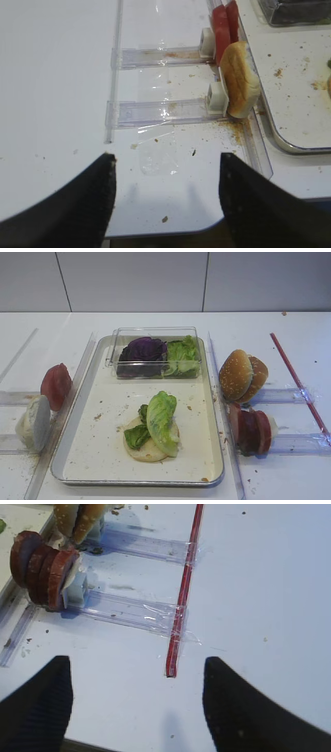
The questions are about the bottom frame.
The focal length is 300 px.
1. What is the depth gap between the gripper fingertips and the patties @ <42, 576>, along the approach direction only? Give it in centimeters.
about 18.7 centimeters
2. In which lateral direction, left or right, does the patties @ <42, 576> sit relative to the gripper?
left
